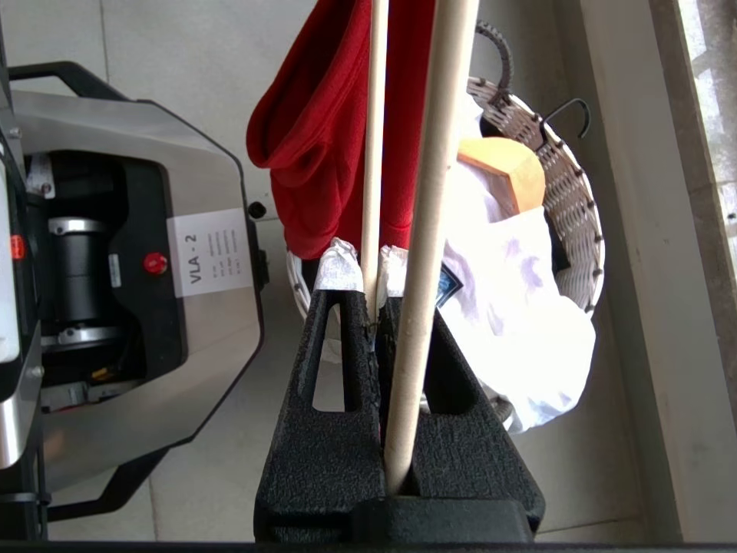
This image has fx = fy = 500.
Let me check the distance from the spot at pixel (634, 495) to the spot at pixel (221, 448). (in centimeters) 73.6
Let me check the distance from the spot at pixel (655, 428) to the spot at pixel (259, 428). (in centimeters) 67.0
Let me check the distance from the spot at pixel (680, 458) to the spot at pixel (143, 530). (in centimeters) 87.6
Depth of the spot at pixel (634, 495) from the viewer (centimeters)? 92.7
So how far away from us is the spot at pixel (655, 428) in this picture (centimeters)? 88.1
